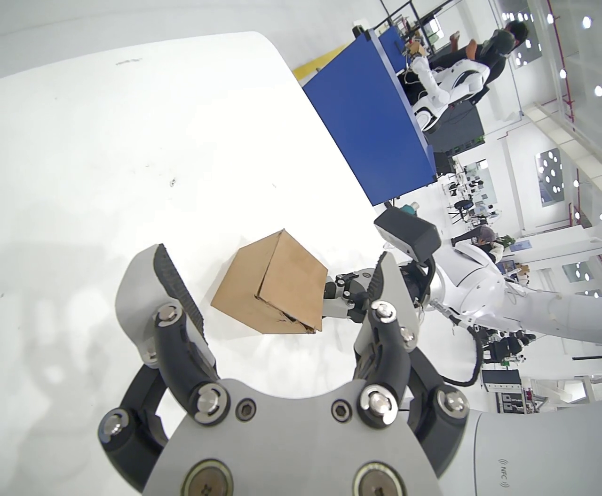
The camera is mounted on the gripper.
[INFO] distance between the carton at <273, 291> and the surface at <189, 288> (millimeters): 92
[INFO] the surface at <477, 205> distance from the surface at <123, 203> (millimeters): 7161
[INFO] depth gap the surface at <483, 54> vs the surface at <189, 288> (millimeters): 1337
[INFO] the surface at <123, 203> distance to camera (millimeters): 200
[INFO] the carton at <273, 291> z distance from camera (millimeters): 200
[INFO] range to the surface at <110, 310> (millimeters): 176
